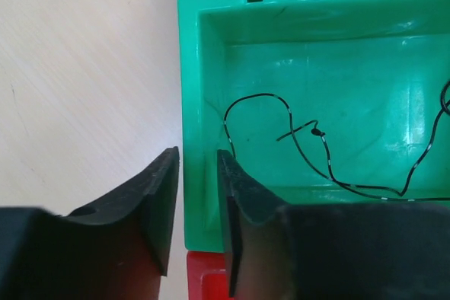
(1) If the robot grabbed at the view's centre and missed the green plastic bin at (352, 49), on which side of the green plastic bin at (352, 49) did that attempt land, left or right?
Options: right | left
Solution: left
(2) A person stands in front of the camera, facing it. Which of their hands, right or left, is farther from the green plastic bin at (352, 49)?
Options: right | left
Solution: right
